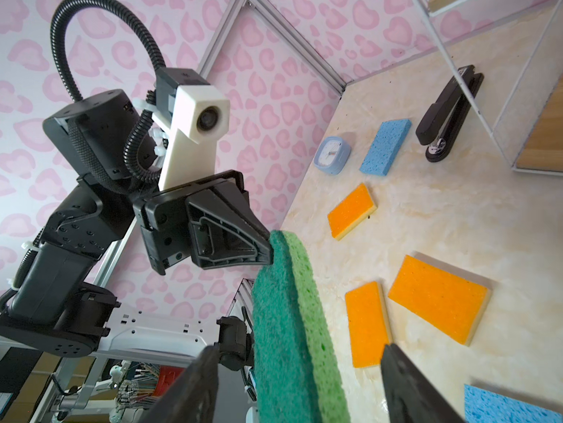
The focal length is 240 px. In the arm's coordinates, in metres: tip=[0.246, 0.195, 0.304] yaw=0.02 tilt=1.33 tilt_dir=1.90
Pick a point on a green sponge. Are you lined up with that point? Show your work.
Green sponge: pixel (325, 370)
Spot straight below the gripper: (526, 405)
Error right in the picture: about -0.012 m
Error up in the picture: about 0.001 m
Picture right, in the arm's axes = (cos(yaw), sin(yaw)) = (cos(0.02), sin(0.02)) = (1.000, 0.020)
Picture up, in the arm's axes = (-sin(yaw), cos(yaw)) = (-0.020, 1.000)
Move = error right * picture right + error up * picture up = -0.012 * (1.000, 0.020) + 0.001 * (-0.020, 1.000) = (-0.012, 0.001) m
New position = tip + move = (0.246, 0.195) + (-0.012, 0.001) = (0.234, 0.196) m
Length of the move = sqrt((-0.012)^2 + 0.001^2) = 0.012 m
Lined up (within 0.02 m)? 0.012 < 0.02, so yes
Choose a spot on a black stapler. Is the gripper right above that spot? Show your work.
Black stapler: pixel (439, 126)
Spot straight below the gripper: (526, 405)
Error right in the picture: about 0.068 m (measured parallel to the ground, though from here the point appears left of the landing spot)
Error up in the picture: about 0.343 m
Picture right, in the arm's axes = (cos(yaw), sin(yaw)) = (cos(0.02), sin(0.02)) = (1.000, 0.020)
Picture up, in the arm's axes = (-sin(yaw), cos(yaw)) = (-0.020, 1.000)
Move = error right * picture right + error up * picture up = 0.068 * (1.000, 0.020) + 0.343 * (-0.020, 1.000) = (0.061, 0.344) m
New position = tip + move = (0.246, 0.195) + (0.061, 0.344) = (0.307, 0.539) m
Length of the move = sqrt(0.061^2 + 0.344^2) = 0.349 m
Lined up (within 0.02 m)? 0.349 >= 0.02, so no
